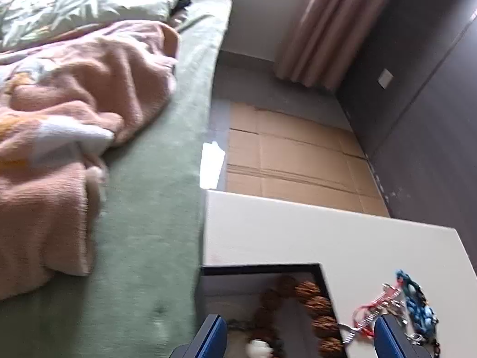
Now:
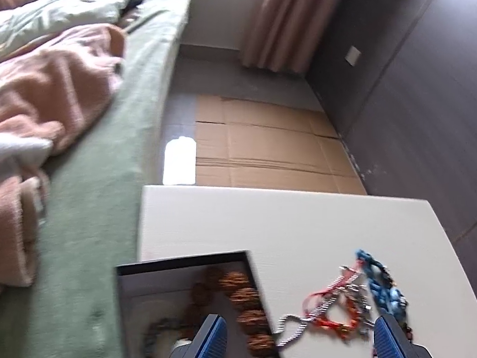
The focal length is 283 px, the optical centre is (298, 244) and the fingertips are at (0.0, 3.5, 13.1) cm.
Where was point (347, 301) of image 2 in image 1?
[389, 315]
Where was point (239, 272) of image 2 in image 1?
[311, 282]
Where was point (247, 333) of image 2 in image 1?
[319, 336]
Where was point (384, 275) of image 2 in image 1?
[419, 294]
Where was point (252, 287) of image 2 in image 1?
[325, 296]
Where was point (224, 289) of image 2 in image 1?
[299, 296]
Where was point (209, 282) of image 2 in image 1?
[282, 289]
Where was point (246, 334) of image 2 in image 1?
[319, 337]
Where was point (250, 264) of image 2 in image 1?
[323, 276]
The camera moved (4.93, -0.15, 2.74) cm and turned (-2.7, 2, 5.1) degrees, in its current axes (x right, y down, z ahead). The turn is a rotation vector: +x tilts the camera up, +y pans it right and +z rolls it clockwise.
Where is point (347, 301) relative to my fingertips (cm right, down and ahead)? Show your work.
In image 1: (389, 315)
Lens distortion: too large to triangulate
Depth ≈ 29.3 cm
Right of the camera ≈ 5.2 cm
Down from the camera ≈ 6.0 cm
From the fingertips = (right, down, depth) − fingertips = (5.2, 6.0, 29.3) − (0.0, 3.5, 13.1) = (5.2, 2.5, 16.2) cm
Is that point where the fingertips would close? no
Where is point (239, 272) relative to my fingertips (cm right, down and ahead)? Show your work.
In image 1: (311, 282)
Lens distortion: small
Without the rotation = (311, 282) rotated by (2.7, -2, -5.1) degrees = (304, 268)
Shift in x = 304 − 239 = 65 px
Pixels from centre = 304 − 298 = 6 px
Depth = (focal length × move right − pixels from centre × move ahead) ÷ shift = (283 × 4.93 − 6 × 2.74) ÷ 65 = (1395.19 − 16.44) ÷ 65 = 1378.75 ÷ 65 = 21.2 cm
Right of the camera = (x − centre x) × depth ÷ focal length = (239 − 298) × 21.2 ÷ 283 = -4.4 cm
Down from the camera = (y − centre y) × depth ÷ focal length = (272 − 244) × 21.2 ÷ 283 = 2.1 cm
From the fingertips = (right, down, depth) − fingertips = (-4.4, 2.1, 21.2) − (0.0, 3.5, 13.1) = (-4.4, -1.4, 8.1) cm
Is that point where the fingertips would close? no
